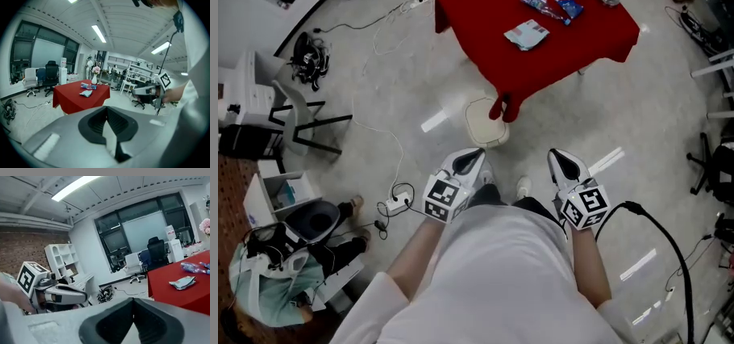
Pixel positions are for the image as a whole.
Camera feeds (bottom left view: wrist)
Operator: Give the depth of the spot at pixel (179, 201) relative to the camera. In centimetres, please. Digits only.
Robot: 209.6
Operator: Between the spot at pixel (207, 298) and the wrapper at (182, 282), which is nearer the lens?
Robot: spot at pixel (207, 298)
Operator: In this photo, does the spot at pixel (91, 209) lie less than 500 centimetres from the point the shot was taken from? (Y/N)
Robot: Y
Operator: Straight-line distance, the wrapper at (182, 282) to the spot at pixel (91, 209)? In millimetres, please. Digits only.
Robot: 3321
